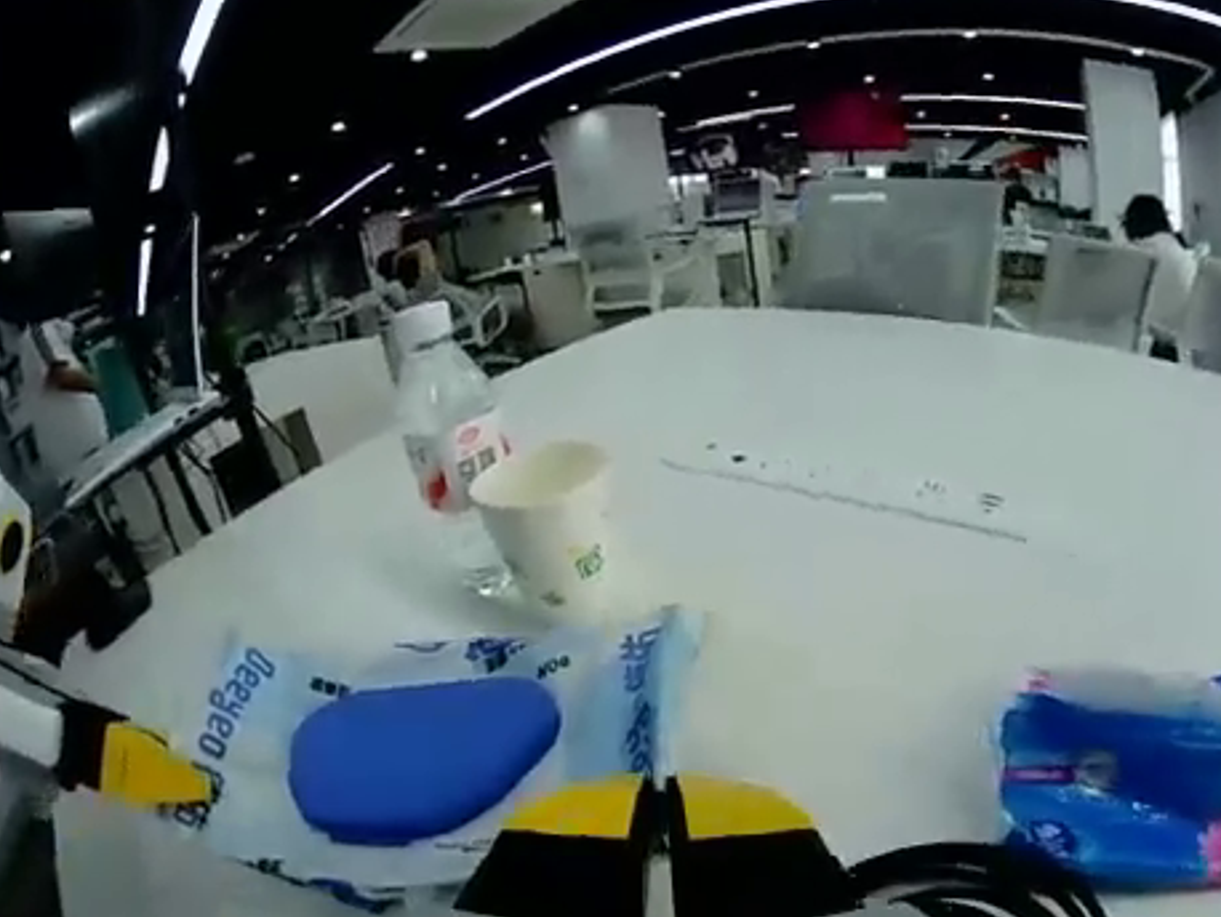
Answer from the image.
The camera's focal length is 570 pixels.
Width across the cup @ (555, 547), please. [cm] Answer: Approx. 6.1 cm
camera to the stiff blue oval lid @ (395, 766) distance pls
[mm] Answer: Approx. 159 mm
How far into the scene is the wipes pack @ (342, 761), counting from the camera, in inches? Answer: Approx. 6.4 in
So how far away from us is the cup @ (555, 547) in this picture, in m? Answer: Approx. 0.282 m
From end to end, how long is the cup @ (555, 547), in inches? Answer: Approx. 3.6 in
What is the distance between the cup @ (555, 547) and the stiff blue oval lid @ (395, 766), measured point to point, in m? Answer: Approx. 0.145 m
